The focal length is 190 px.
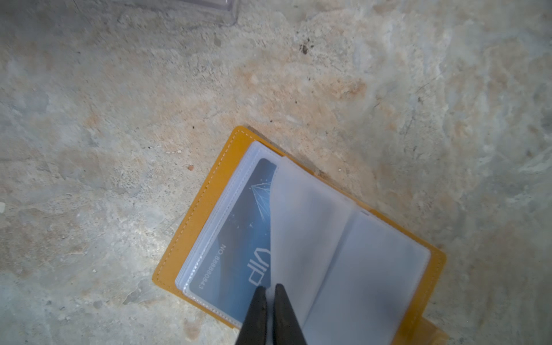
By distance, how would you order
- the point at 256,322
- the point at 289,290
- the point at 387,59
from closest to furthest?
the point at 256,322
the point at 289,290
the point at 387,59

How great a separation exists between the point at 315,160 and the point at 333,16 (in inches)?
3.88

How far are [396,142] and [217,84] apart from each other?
13.0 cm

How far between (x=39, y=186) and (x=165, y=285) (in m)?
0.099

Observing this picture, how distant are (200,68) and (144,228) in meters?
0.105

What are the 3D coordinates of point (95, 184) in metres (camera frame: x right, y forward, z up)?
(-0.109, 0.123, 0.001)

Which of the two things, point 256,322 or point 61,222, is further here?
point 61,222

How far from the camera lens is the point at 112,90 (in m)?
0.127

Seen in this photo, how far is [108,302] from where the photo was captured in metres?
0.120

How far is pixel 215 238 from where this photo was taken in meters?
0.118

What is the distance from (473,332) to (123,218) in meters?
0.245

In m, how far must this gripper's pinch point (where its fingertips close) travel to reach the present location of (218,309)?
0.039

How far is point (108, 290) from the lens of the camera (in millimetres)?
121

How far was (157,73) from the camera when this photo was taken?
0.129 meters

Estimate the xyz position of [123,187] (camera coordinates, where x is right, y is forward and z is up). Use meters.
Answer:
(-0.091, 0.124, -0.001)

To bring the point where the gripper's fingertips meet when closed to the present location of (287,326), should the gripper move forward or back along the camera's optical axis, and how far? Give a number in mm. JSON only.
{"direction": "back", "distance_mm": 27}

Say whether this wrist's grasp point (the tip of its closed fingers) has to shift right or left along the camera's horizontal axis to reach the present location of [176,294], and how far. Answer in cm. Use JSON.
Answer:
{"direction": "left", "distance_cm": 5.5}

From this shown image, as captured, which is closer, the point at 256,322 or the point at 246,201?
the point at 256,322

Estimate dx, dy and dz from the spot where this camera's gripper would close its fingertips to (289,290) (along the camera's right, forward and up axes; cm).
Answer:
(1.5, 2.3, -0.8)

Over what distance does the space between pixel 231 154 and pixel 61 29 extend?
135 millimetres

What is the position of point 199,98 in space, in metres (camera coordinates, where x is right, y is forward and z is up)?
(-0.045, 0.130, 0.055)

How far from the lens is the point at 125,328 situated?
12.0 cm

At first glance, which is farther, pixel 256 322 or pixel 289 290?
pixel 289 290

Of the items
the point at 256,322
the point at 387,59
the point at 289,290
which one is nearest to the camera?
the point at 256,322

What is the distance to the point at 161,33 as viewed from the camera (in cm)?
13.0

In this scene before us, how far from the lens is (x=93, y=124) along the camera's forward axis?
125 mm

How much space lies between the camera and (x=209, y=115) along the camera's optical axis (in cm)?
12.9
